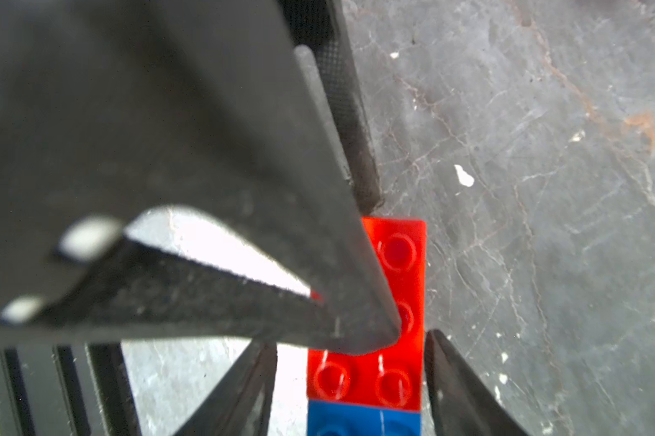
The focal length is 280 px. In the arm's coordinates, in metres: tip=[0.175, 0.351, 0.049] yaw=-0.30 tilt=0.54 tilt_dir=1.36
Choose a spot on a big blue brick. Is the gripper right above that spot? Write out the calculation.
Big blue brick: at (335, 419)
Where the gripper would land: (350, 345)
Gap right in the image ≈ -0.003 m
Gap up in the image ≈ -0.010 m
Image right, in the arm's axes = (cos(yaw), sin(yaw)) = (cos(-0.30), sin(-0.30)) = (0.955, -0.296)
Image up, in the arm's axes = (-sin(yaw), cos(yaw)) = (0.296, 0.955)
Move = gap right · image right + gap up · image up = -0.003 · (0.955, -0.296) + (-0.010) · (0.296, 0.955) = (-0.006, -0.009) m
Target = tip + move = (0.175, 0.351) + (-0.006, -0.009) = (0.169, 0.342) m
Distance to move = √((-0.006)² + (-0.009)²) = 0.011 m
Lined up (within 0.02 m)? 0.011 < 0.02, so yes
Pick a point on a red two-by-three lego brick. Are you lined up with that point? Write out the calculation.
Red two-by-three lego brick: at (377, 379)
Where the gripper would land: (350, 345)
Gap right in the image ≈ 0.008 m
Gap up in the image ≈ 0.000 m
Image right, in the arm's axes = (cos(yaw), sin(yaw)) = (cos(-0.30), sin(-0.30)) = (0.955, -0.296)
Image up, in the arm's axes = (-sin(yaw), cos(yaw)) = (0.296, 0.955)
Move = gap right · image right + gap up · image up = 0.008 · (0.955, -0.296) + 0.000 · (0.296, 0.955) = (0.008, -0.002) m
Target = tip + move = (0.175, 0.351) + (0.008, -0.002) = (0.183, 0.349) m
Distance to move = √(0.008² + (-0.002)²) = 0.008 m
Lined up (within 0.02 m)? 0.008 < 0.02, so yes
